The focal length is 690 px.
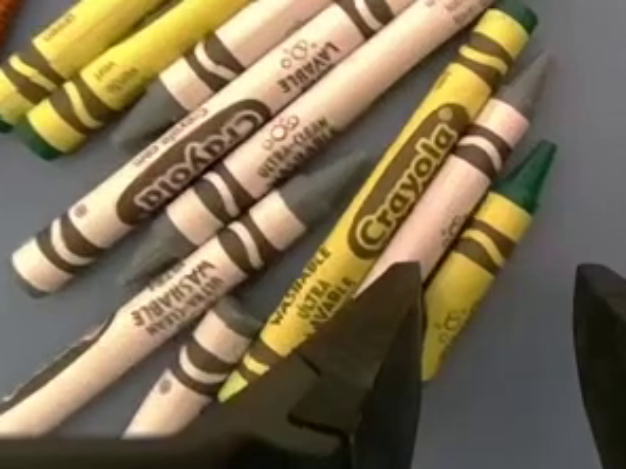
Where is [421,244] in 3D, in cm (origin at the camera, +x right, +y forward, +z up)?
(1.8, 11.1, -0.1)

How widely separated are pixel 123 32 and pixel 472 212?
6.5 centimetres

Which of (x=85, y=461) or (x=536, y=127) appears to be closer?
(x=85, y=461)

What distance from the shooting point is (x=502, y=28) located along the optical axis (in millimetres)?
109

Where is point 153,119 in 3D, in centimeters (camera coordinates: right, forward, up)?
(-2.6, 11.9, 1.9)

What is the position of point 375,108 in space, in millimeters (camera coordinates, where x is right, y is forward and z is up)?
(11, 117, 22)

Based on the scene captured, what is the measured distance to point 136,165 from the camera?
11.8cm

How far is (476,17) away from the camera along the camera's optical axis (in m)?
0.115

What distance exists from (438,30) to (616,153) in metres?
0.037

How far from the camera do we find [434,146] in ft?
0.364

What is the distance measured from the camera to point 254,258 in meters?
0.116

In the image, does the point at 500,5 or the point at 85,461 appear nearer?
the point at 85,461

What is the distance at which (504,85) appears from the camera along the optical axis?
0.371 feet

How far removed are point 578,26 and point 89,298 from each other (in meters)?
0.095

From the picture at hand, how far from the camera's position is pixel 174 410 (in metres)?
0.118

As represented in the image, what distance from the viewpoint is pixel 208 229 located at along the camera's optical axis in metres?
0.117

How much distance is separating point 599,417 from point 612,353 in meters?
0.013

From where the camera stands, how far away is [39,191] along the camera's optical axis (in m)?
0.125

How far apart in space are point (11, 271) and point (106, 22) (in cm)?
4.4

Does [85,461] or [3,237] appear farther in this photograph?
[3,237]

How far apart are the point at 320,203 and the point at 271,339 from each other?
0.076ft
